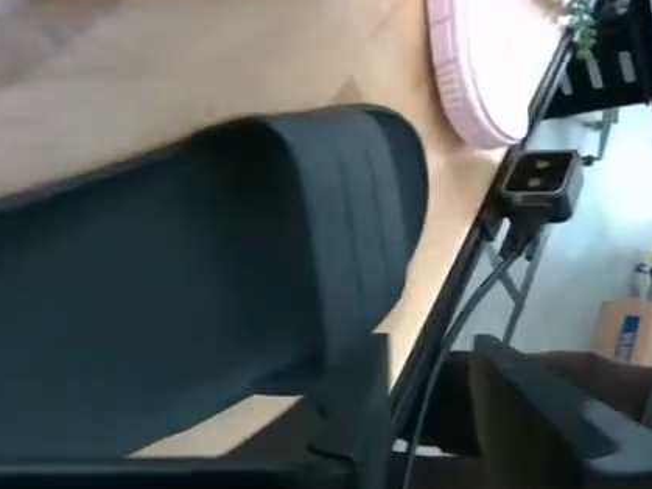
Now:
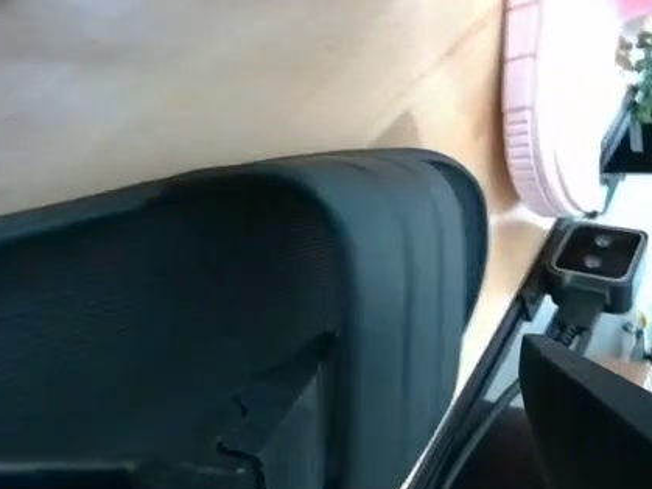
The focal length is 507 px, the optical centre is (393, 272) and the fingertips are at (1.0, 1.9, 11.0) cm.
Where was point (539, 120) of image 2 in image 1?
[462, 68]
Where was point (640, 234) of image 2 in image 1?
[572, 152]
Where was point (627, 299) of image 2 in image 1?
[566, 207]
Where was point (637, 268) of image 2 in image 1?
[571, 180]
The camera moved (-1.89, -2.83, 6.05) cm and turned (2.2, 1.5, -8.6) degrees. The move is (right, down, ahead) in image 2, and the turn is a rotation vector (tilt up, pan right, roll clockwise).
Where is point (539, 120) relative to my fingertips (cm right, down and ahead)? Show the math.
Same point in image 1: (462, 68)
Lens distortion: small
With the camera's turn undone = (462, 68) rotated by (-2.2, -1.5, 8.6) degrees = (475, 102)
Disparity in x = 475 - 539 = -64 px
Pixels from centre = 475 - 393 = 82 px
Depth = (focal length * move right - pixels from centre * move ahead) / disparity = (507 * (-1.89) - 82 * 6.05) / (-64) = (-958.23 - 496.1) / (-64) = -1454.33 / (-64) = 22.7 cm
Right of the camera = (x - centre x) * depth / focal length = (539 - 393) * 22.7 / 507 = 6.5 cm
Down from the camera = (y - centre y) * depth / focal length = (120 - 272) * 22.7 / 507 = -6.8 cm
From the fingertips = (right, down, depth) - fingertips = (6.5, -6.8, 22.7) - (1.0, 1.9, 11.0) = (5.5, -8.7, 11.7) cm
Would the fingertips close on that exact spot? no
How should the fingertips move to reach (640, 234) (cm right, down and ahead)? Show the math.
Same point in image 1: (572, 152)
Lens distortion: small
With the camera's turn undone = (572, 152) rotated by (-2.2, -1.5, 8.6) degrees = (570, 200)
Disparity in x = 570 - 640 = -70 px
Pixels from centre = 570 - 393 = 177 px
Depth = (focal length * move right - pixels from centre * move ahead) / disparity = (507 * (-1.89) - 177 * 6.05) / (-70) = (-958.23 - 1070.85) / (-70) = -2029.08 / (-70) = 29.0 cm
Right of the camera = (x - centre x) * depth / focal length = (640 - 393) * 29.0 / 507 = 14.1 cm
Down from the camera = (y - centre y) * depth / focal length = (234 - 272) * 29.0 / 507 = -2.2 cm
From the fingertips = (right, down, depth) - fingertips = (14.1, -2.2, 29.0) - (1.0, 1.9, 11.0) = (13.1, -4.1, 18.0) cm
Would the fingertips close on that exact spot? no
